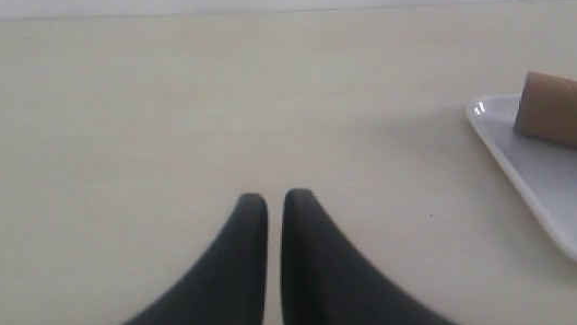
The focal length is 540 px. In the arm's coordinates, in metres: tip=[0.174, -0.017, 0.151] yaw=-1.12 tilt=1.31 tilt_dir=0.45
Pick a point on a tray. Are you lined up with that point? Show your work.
Tray: at (561, 190)
Going straight down, the gripper lands: below the image
Gap right in the image ≈ 0.203 m
Gap up in the image ≈ 0.203 m
Image right, in the arm's axes = (cos(yaw), sin(yaw)) = (cos(-1.12), sin(-1.12)) = (0.436, -0.900)
Image up, in the arm's axes = (-sin(yaw), cos(yaw)) = (0.900, 0.436)
Move = gap right × image right + gap up × image up = 0.203 × (0.436, -0.900) + 0.203 × (0.900, 0.436) = (0.271, -0.094) m
Target = tip + move = (0.174, -0.017) + (0.271, -0.094) = (0.445, -0.111) m
Length of the move = √(0.271² + (-0.094)²) = 0.287 m
Lined up (within 0.02 m)? 0.287 ≥ 0.02, so no
